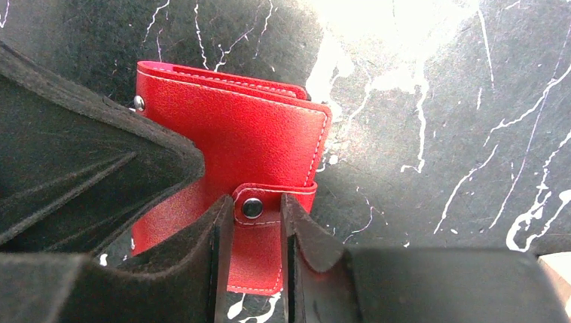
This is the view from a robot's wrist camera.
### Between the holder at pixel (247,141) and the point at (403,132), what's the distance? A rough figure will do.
7 centimeters

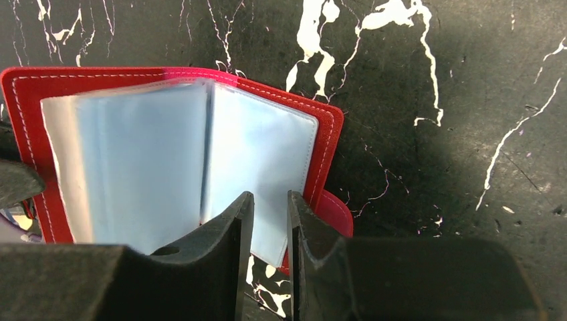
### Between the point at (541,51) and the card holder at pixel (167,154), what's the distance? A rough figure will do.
16 centimeters

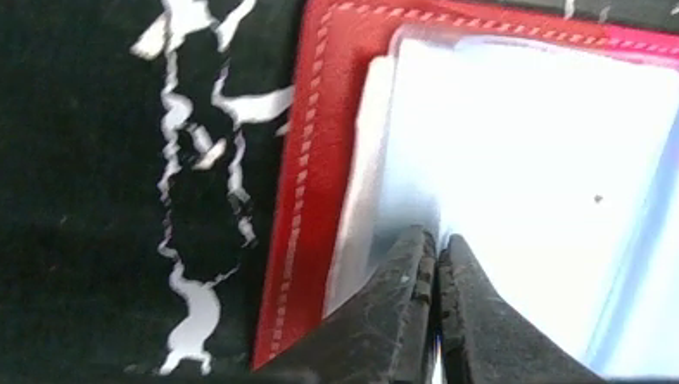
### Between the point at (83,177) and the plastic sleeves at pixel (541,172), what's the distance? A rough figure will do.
9 centimeters

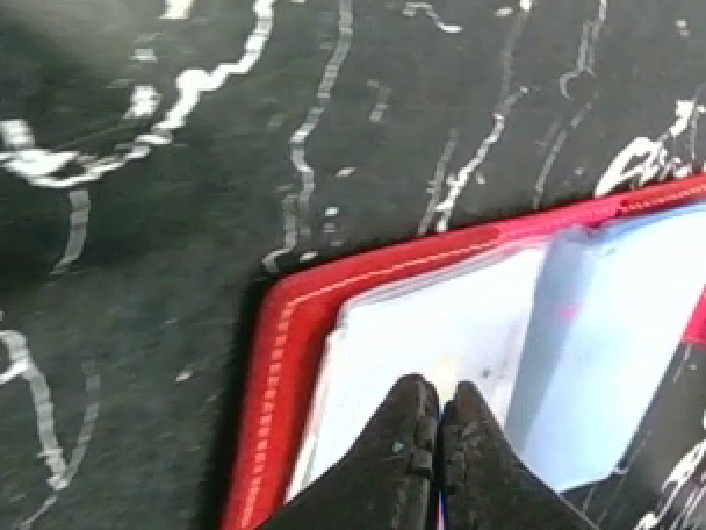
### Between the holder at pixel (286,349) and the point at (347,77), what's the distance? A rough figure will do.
5 centimeters

